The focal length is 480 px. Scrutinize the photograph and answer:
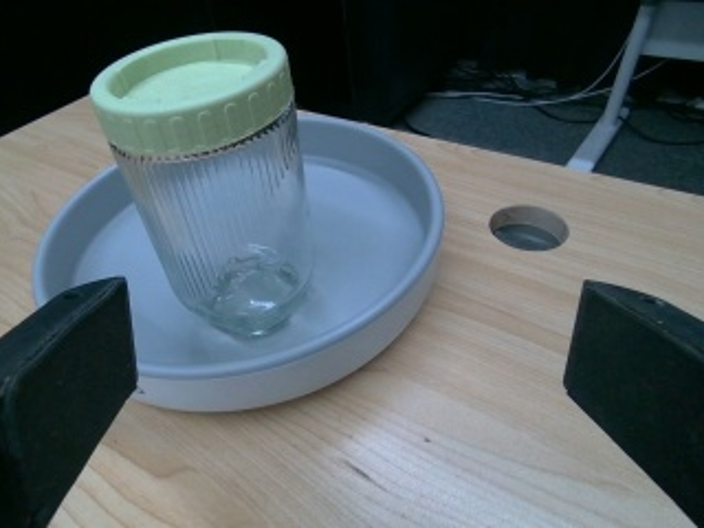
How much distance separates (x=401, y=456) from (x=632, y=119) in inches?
68.59

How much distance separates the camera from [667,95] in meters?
1.706

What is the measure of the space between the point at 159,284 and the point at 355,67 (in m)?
1.303

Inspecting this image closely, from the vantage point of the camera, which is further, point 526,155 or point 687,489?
point 526,155

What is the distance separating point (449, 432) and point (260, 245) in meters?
0.124

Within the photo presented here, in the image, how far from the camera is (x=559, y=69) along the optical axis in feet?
5.756

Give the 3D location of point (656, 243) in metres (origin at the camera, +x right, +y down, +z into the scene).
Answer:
(0.190, -0.013, 0.317)

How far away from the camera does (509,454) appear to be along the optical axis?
0.723 ft

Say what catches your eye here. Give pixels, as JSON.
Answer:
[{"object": "grey tray", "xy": [392, 278]}, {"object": "ribbed glass jar", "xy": [221, 221]}, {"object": "pale green lid", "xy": [192, 91]}]

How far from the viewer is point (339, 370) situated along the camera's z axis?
0.230 metres

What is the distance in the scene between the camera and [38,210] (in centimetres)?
39.4

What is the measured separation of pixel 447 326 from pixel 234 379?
5.01 inches

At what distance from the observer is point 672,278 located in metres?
0.295

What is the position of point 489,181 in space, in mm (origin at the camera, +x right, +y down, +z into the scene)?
(104, -63, 378)

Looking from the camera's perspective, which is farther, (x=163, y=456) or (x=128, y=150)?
(x=163, y=456)

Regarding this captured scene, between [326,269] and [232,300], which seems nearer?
[232,300]

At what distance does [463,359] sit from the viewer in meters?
0.259

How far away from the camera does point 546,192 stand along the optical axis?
14.26 inches
